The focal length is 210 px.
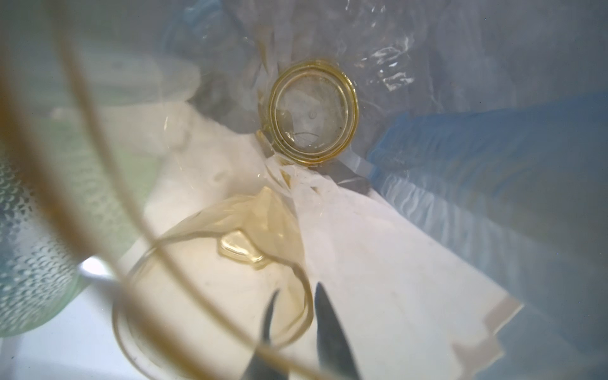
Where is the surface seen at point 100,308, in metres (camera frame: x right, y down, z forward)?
(-0.151, 0.090, 0.165)

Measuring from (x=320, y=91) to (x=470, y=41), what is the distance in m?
0.110

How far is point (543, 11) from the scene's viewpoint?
14.9 centimetres

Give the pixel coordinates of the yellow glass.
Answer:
(302, 306)

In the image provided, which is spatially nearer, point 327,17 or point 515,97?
point 327,17

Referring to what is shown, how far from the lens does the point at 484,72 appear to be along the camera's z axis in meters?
0.154

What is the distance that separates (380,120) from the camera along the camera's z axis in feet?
0.508

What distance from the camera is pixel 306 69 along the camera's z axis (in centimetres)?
14.2

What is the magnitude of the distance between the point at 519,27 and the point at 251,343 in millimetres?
265

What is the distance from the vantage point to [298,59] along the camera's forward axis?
0.461ft

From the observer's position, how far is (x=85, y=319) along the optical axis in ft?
0.543

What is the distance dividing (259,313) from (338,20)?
0.582 feet

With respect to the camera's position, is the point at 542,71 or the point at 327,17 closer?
the point at 327,17

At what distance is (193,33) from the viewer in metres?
0.132

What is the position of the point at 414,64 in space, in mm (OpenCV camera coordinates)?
(81, -78, 148)

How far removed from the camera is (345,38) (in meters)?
0.140
